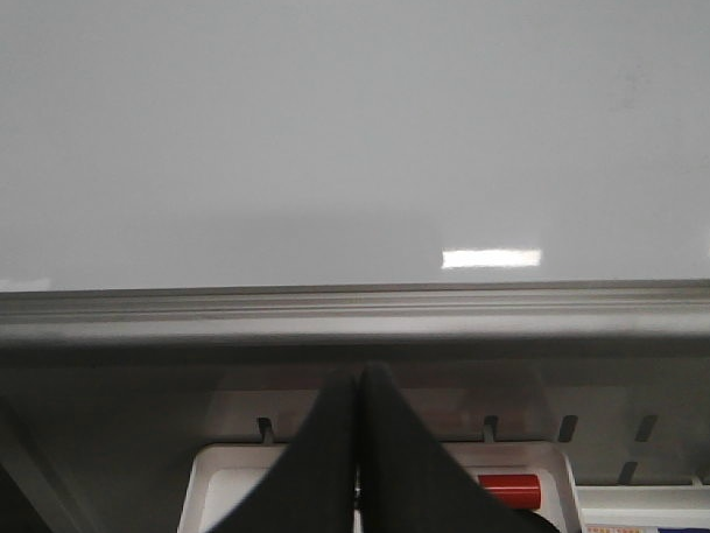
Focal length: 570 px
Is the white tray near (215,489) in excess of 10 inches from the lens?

Yes

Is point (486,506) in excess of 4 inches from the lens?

No

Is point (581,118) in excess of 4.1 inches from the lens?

Yes

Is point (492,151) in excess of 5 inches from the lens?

Yes

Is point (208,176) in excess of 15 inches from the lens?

No

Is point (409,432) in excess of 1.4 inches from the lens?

Yes

